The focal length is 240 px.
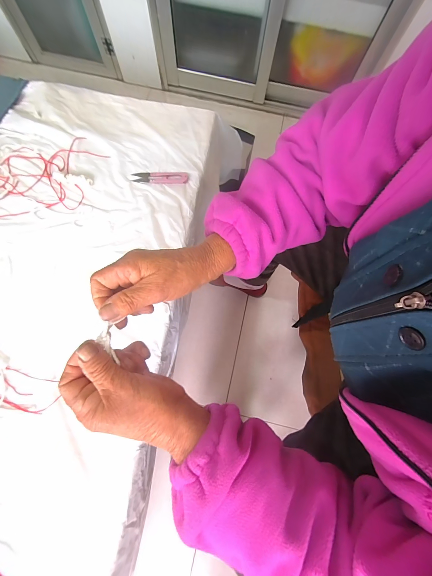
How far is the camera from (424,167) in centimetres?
16.6

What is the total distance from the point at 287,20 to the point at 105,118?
0.86 metres

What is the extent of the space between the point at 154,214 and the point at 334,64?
1095mm

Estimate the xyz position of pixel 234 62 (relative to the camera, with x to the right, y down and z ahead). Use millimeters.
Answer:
(79, -941, 1006)

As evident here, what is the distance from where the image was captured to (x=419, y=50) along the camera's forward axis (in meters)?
0.17

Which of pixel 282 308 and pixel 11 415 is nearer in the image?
pixel 11 415

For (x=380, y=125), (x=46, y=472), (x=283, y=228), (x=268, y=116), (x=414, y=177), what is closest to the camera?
(x=414, y=177)

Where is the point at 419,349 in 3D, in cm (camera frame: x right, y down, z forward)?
(12.4, 3.7, 14.7)

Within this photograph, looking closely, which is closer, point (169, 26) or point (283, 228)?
point (283, 228)

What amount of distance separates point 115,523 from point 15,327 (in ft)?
1.00

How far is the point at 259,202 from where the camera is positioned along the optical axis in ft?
0.85

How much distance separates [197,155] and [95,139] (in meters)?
0.20

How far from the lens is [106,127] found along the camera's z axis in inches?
18.94

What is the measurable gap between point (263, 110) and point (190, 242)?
100.7 cm

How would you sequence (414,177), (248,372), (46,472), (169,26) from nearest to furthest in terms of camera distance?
1. (414,177)
2. (46,472)
3. (248,372)
4. (169,26)

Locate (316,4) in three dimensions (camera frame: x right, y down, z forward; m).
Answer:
(0.338, -0.958, 0.813)

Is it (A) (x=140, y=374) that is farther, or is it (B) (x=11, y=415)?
(B) (x=11, y=415)

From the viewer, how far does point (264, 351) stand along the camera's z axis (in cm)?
77.7

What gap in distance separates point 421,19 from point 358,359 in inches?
48.62

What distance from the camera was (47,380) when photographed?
34.5 centimetres

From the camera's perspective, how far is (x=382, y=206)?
20.5 cm

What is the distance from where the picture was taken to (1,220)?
0.41 m

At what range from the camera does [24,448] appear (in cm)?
32.4
